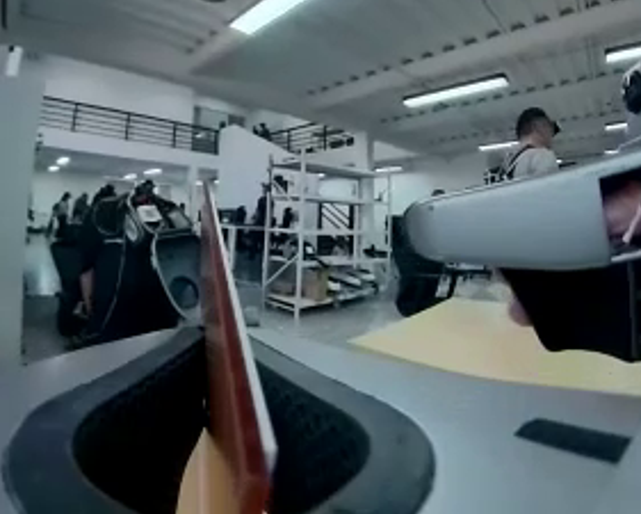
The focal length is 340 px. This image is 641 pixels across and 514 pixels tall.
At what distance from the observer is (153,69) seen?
279.2 cm

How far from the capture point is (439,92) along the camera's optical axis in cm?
355.7

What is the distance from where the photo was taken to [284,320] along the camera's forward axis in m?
3.829

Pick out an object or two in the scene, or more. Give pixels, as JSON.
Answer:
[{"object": "card stand", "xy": [233, 368]}]

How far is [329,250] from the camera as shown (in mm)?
5270

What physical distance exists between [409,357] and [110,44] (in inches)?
131.71

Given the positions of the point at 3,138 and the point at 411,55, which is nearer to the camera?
the point at 3,138

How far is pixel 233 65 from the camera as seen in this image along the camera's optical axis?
3.300 m

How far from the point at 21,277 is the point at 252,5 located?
214.1 centimetres

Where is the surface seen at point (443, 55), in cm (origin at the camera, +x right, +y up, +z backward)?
(138.9, 196.2, -328.2)

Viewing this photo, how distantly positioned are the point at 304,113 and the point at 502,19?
2.534 m

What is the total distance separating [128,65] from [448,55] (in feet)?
10.722

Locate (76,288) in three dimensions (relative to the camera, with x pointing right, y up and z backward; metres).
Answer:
(-1.444, -0.269, -1.799)

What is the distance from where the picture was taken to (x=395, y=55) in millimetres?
3313

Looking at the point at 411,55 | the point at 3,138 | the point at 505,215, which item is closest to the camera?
the point at 505,215

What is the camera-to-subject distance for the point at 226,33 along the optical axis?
2.536m

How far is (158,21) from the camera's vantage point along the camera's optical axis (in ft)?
7.465

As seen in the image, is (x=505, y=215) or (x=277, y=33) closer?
(x=505, y=215)
